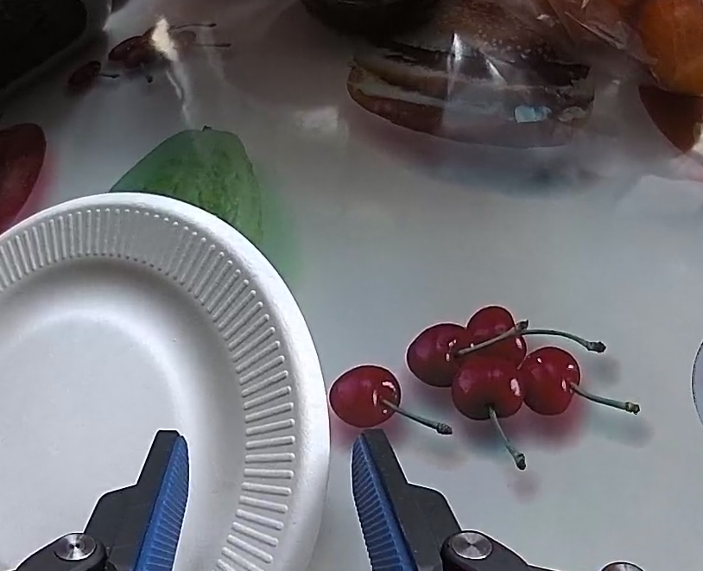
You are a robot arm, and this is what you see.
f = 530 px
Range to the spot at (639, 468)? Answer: 12.7 centimetres
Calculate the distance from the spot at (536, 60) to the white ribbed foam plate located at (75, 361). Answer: 20.2 centimetres
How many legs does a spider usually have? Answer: A spider usually has eight legs.
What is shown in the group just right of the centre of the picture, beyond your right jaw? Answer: Red cherries with green stems
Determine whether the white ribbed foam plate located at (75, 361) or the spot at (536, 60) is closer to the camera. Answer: the white ribbed foam plate located at (75, 361)
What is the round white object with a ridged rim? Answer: It is a white disposable plate.
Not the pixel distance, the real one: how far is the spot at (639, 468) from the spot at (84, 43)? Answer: 29.8 centimetres
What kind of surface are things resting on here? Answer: A pale tabletop or covering with printed fruit
